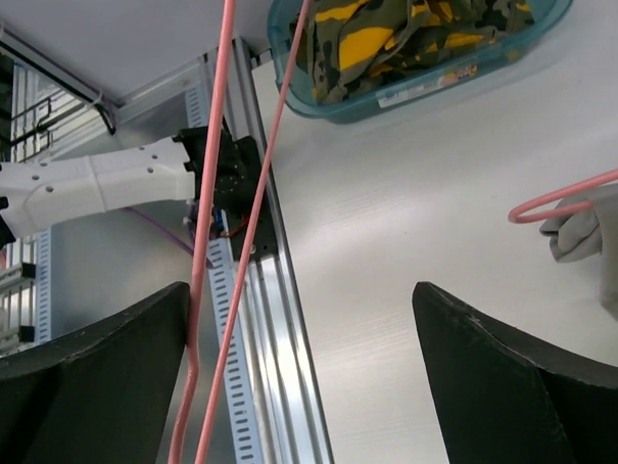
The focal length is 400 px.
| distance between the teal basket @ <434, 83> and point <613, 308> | 32.1 centimeters |
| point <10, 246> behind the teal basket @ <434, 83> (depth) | 30.4 centimeters |
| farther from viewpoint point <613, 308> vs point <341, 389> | point <341, 389> |
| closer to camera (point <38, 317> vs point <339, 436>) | point <339, 436> |
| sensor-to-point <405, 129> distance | 54.8 centimeters |
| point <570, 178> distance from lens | 45.3 centimeters |
